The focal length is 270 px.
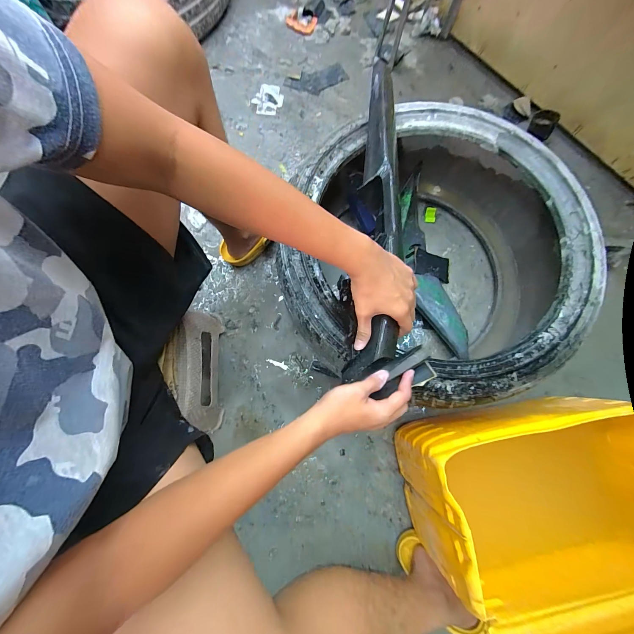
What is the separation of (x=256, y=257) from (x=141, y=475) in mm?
512

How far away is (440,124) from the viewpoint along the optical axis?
1.779 feet

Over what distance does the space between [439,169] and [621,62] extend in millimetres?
489

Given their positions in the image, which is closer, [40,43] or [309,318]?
[40,43]

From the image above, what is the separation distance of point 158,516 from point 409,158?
0.818 m

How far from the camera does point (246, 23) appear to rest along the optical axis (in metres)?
0.862

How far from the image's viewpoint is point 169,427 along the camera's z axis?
0.368 meters

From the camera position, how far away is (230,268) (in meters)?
0.698

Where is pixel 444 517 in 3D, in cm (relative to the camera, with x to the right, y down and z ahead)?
(18.6, 29.4, 40.2)

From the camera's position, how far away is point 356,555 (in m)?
0.562

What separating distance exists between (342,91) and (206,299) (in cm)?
75.0

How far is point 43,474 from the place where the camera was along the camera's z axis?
0.684 feet

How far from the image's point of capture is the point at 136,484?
307 mm

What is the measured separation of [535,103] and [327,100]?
2.035ft

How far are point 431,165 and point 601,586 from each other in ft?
2.712

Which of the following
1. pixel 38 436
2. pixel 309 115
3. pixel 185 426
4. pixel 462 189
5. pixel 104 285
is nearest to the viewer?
pixel 38 436

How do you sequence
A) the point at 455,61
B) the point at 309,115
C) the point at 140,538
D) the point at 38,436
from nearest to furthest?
the point at 38,436, the point at 140,538, the point at 309,115, the point at 455,61

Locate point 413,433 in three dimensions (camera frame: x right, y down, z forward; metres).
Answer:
(0.183, 0.221, 0.520)

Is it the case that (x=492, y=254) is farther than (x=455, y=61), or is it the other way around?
(x=455, y=61)

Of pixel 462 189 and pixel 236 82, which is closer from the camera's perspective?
pixel 462 189

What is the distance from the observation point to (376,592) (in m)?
0.410

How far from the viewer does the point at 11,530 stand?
0.176 m

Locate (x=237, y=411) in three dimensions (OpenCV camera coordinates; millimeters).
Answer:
(-180, 214, 623)
